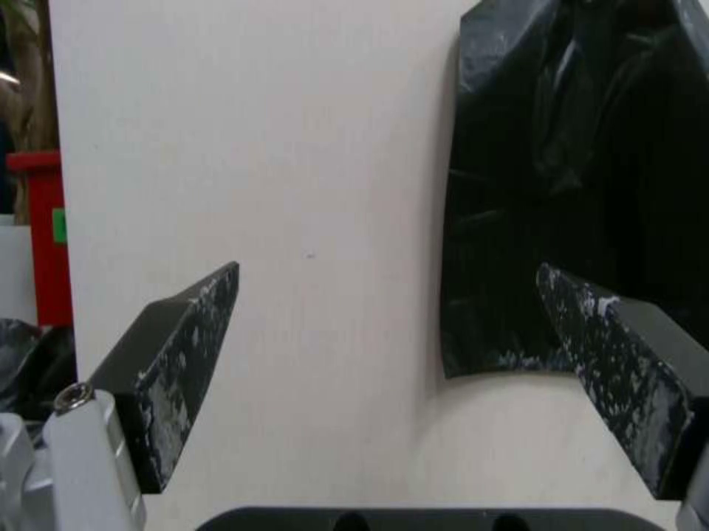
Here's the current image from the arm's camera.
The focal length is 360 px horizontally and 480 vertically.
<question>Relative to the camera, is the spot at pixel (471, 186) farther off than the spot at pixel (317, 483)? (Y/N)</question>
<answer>N.</answer>
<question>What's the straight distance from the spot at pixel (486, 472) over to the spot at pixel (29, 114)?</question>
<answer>103.8 cm.</answer>
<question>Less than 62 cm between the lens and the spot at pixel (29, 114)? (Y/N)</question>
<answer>N.</answer>
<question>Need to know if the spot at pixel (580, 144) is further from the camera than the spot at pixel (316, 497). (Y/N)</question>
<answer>N.</answer>
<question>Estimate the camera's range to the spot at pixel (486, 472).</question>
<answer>43.2 cm.</answer>
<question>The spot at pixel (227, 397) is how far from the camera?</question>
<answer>42.6 cm.</answer>
